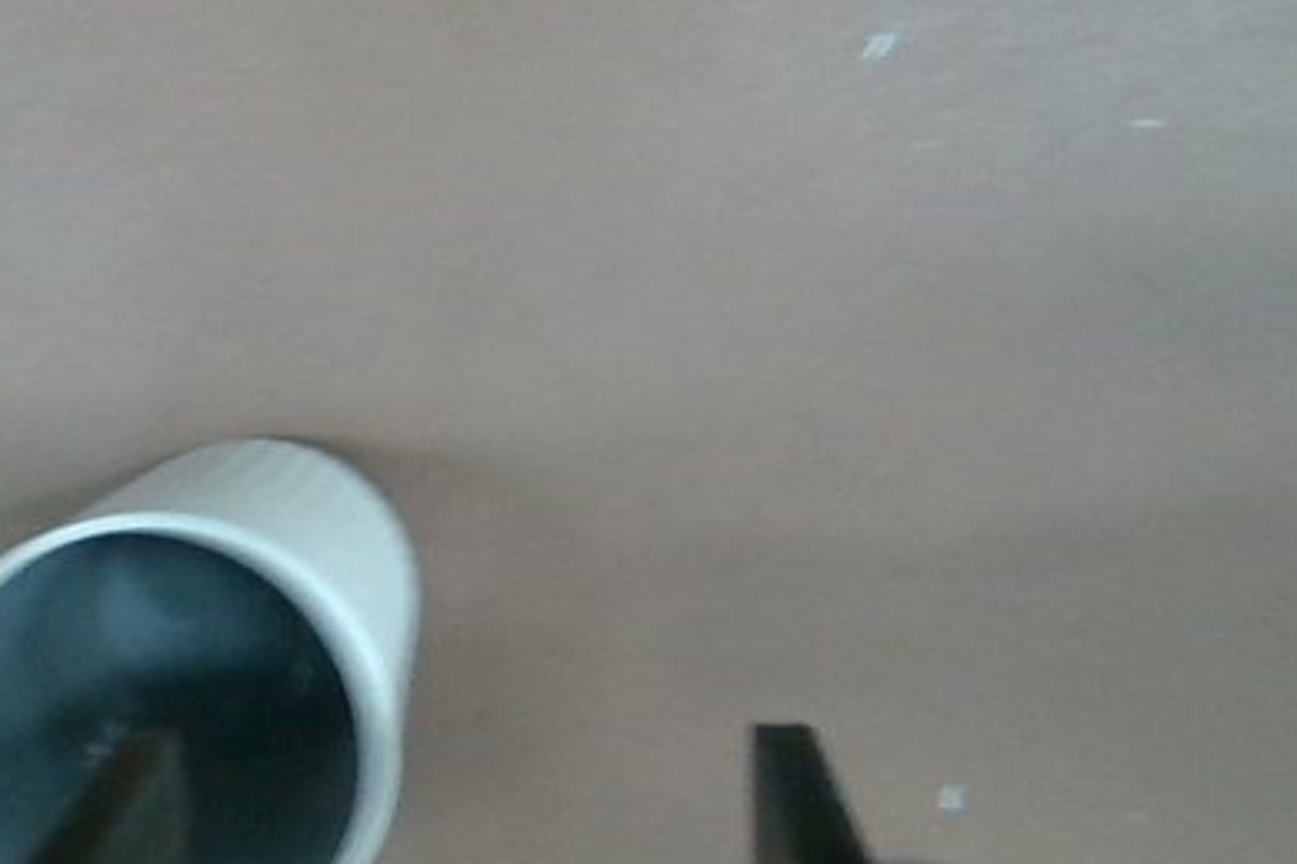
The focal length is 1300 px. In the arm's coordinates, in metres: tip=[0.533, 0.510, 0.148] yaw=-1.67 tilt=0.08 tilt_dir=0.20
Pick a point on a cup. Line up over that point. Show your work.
Cup: at (228, 602)
Going straight down, the gripper lands at: (516, 530)
Offset right in the image ≈ -0.065 m
Offset up in the image ≈ -0.012 m
Image right, in the arm's axes = (cos(yaw), sin(yaw)) = (cos(-1.67), sin(-1.67)) = (-0.099, -0.995)
Image up, in the arm's axes = (-sin(yaw), cos(yaw)) = (0.995, -0.099)
Move = offset right × image right + offset up × image up = -0.065 × (-0.099, -0.995) + (-0.012) × (0.995, -0.099) = (-0.006, 0.066) m
Target = tip + move = (0.533, 0.510) + (-0.006, 0.066) = (0.527, 0.576) m
Distance to move = √((-0.006)² + 0.066²) = 0.066 m
Lined up before the move (within 0.02 m)? 0.066 ≥ 0.02, so no
